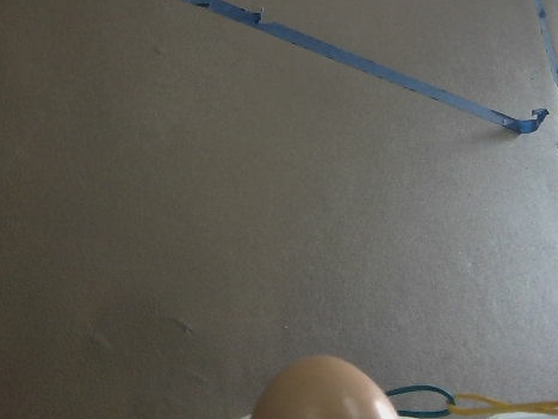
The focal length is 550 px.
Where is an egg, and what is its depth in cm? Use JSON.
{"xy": [323, 406], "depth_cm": 13.9}
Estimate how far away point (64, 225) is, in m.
0.210
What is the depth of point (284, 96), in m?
0.293
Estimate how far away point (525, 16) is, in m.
0.468
